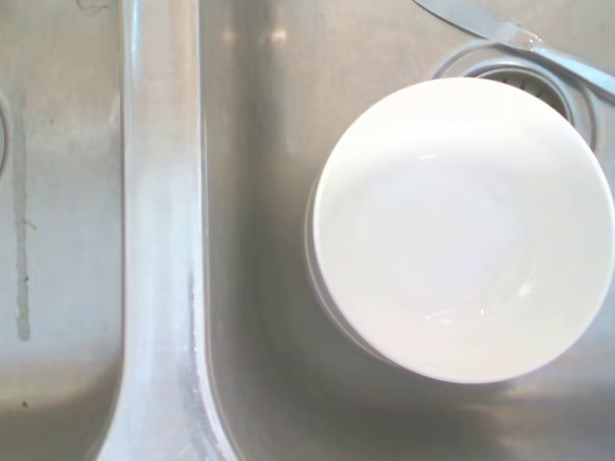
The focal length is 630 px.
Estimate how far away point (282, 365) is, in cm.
39.5
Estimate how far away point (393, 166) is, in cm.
32.5
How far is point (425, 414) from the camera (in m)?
0.397
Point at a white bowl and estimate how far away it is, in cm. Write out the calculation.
Position in the image: (462, 231)
Opposite edges: (462, 78), (462, 382)
Size in the image = 382 - 78 = 304 px
True size ≈ 14.7 cm
Depth = focal length × true size / size in the image = 630 × 14.7 / 304 = 30.5 cm
